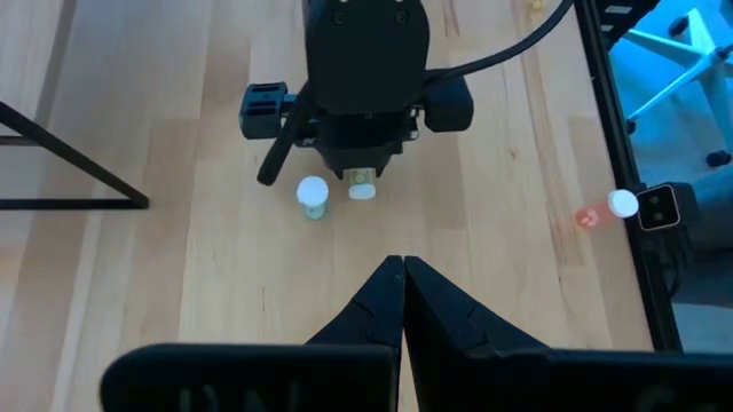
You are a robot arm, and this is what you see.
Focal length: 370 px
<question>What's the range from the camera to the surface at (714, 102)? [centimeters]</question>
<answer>Approximately 156.7 centimeters.</answer>
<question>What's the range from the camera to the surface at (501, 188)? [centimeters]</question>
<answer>Approximately 41.3 centimeters.</answer>
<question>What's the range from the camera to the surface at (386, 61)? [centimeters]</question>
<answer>Approximately 18.3 centimeters.</answer>
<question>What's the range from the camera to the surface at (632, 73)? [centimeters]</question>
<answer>Approximately 157.8 centimeters.</answer>
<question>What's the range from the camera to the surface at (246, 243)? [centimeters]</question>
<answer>Approximately 36.3 centimeters.</answer>
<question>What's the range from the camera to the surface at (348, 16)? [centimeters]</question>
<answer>Approximately 16.4 centimeters.</answer>
